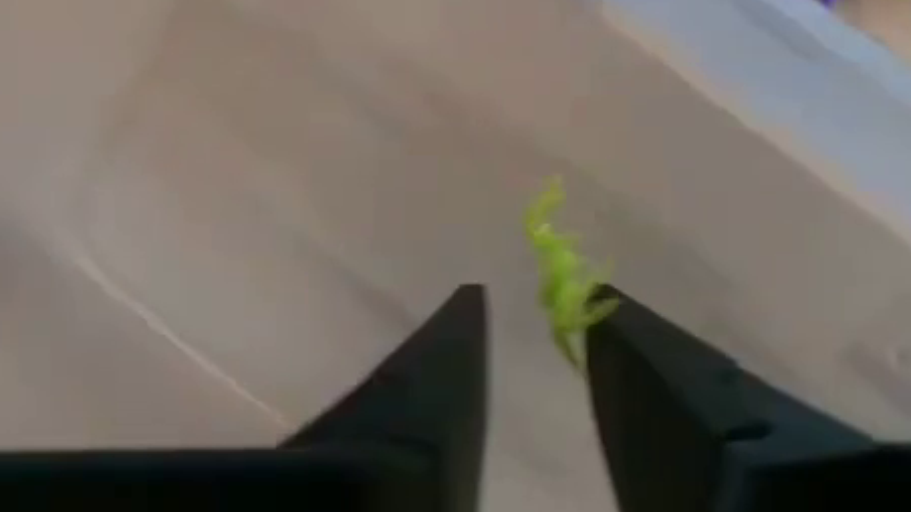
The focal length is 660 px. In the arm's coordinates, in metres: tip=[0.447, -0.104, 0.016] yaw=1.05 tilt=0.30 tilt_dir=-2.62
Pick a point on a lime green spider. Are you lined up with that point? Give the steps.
Lime green spider: at (561, 285)
Where the gripper would land: (555, 288)
Gap right in the image ≈ 0.001 m
Gap up in the image ≈ 0.002 m
Image right, in the arm's axes = (cos(yaw), sin(yaw)) = (cos(1.05), sin(1.05)) = (0.498, 0.867)
Image up, in the arm's axes = (-sin(yaw), cos(yaw)) = (-0.867, 0.498)
Move = gap right · image right + gap up · image up = 0.001 · (0.498, 0.867) + 0.002 · (-0.867, 0.498) = (-0.001, 0.002) m
New position = tip + move = (0.447, -0.104) + (-0.001, 0.002) = (0.446, -0.102) m
Length of the move = √((-0.001)² + 0.002²) = 0.002 m
Lined up (within 0.02 m)? 0.002 < 0.02, so yes
